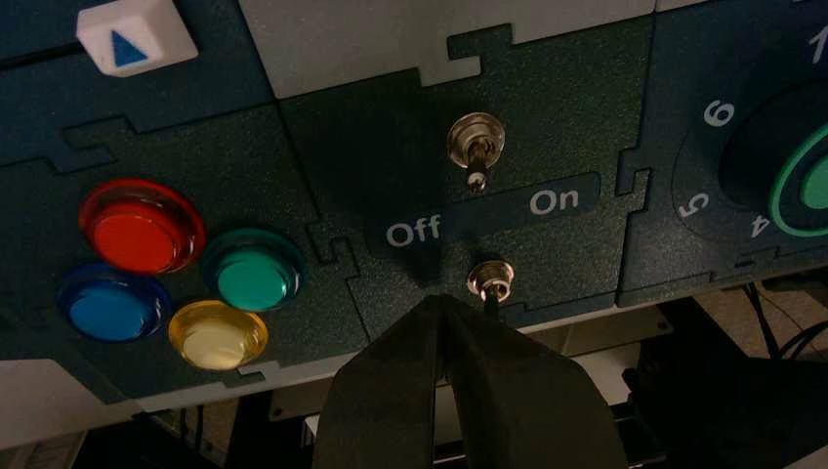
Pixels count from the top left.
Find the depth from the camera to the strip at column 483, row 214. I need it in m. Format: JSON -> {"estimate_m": 0.138}
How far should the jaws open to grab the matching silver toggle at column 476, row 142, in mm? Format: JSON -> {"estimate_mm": 16}
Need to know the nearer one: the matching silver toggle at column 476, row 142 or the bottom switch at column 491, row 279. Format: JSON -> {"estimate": "matching silver toggle"}
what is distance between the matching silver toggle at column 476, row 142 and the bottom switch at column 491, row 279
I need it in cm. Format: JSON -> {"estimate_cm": 5.2}
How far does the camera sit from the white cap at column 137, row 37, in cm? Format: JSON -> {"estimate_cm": 8.7}
